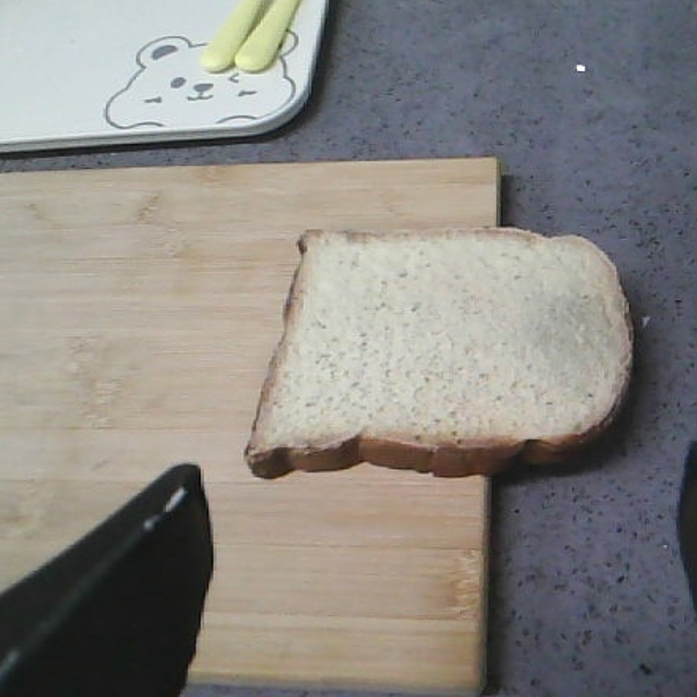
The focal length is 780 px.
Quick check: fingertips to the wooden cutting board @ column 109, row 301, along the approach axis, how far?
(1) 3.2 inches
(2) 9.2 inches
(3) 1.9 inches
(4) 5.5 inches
2
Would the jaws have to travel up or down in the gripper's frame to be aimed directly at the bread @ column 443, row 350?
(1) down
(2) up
1
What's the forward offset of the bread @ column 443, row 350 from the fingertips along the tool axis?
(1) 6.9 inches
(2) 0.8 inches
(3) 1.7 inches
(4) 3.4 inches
1
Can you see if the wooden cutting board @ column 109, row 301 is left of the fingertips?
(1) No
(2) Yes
2
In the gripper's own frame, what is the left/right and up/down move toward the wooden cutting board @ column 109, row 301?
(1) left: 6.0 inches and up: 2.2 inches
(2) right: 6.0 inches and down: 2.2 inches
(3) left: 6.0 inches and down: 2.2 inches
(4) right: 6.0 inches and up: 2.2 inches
3
